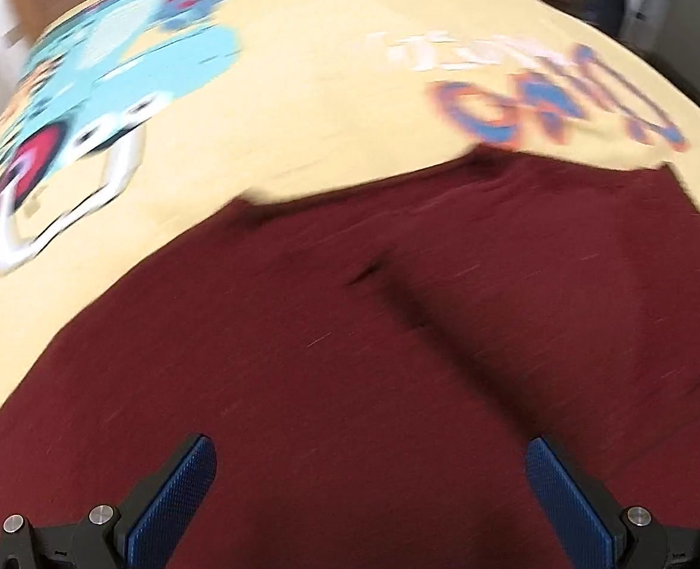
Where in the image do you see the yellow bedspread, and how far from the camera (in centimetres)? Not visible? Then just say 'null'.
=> (319, 106), 32.2 cm
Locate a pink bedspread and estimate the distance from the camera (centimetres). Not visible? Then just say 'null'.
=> null
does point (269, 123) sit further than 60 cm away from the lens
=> no
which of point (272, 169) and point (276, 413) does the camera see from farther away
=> point (272, 169)
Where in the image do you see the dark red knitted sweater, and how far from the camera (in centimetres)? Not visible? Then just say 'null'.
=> (367, 356), 18.9 cm
